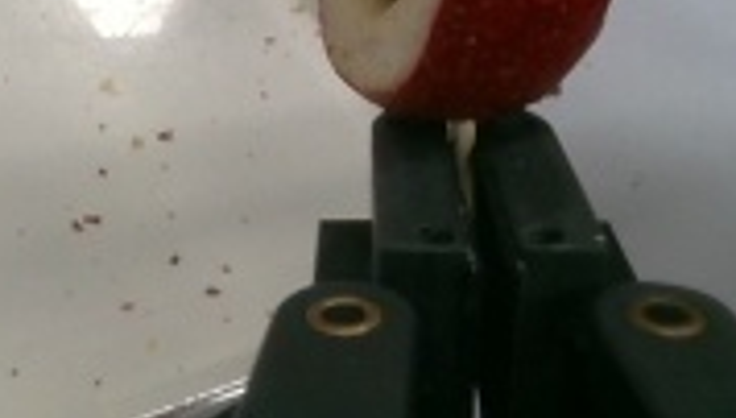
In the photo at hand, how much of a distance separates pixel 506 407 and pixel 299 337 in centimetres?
2.1

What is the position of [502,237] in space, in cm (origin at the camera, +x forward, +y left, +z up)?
(8.0, -1.2, -0.2)

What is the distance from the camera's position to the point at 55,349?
0.447 feet

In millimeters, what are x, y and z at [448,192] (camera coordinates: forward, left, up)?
(85, -7, 2)

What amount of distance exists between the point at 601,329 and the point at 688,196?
0.176 m

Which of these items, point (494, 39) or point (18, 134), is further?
point (18, 134)

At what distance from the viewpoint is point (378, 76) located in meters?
0.094

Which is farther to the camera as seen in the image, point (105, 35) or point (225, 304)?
point (105, 35)

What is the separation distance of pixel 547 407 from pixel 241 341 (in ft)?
0.264

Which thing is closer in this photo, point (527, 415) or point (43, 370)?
point (527, 415)

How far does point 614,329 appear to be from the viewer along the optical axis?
69mm

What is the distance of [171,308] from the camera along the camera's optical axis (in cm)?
14.8

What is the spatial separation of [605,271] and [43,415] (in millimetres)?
88

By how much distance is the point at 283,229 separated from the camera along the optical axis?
6.64 inches

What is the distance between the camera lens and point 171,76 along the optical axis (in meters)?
0.183

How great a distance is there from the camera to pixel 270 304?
0.513ft

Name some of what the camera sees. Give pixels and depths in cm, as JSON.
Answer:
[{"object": "wooden skewer", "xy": [465, 142], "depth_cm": 9.7}]

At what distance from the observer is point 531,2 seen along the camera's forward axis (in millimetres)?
83
